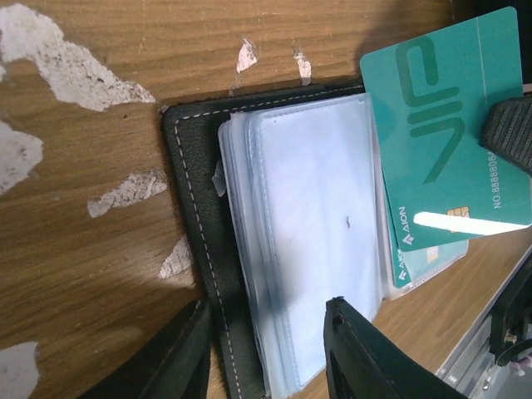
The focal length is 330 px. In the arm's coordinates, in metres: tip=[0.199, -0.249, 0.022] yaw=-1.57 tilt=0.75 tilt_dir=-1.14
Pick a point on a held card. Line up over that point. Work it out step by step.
Held card: pixel (449, 141)
Spot straight below the gripper: (260, 316)
Gap right in the picture ≈ 0.081 m
Gap up in the picture ≈ 0.051 m
Picture right, in the arm's axes = (cos(yaw), sin(yaw)) = (cos(-1.57), sin(-1.57)) = (0.001, -1.000)
Picture up, in the arm's axes = (-sin(yaw), cos(yaw)) = (1.000, 0.001)
Move = gap right × picture right + gap up × picture up = 0.081 × (0.001, -1.000) + 0.051 × (1.000, 0.001) = (0.051, -0.081) m
New position = tip + move = (0.199, -0.249) + (0.051, -0.081) = (0.250, -0.330) m
Distance to move = √(0.051² + (-0.081)²) = 0.096 m
Lined up before moving (within 0.02 m)? 0.096 ≥ 0.02, so no
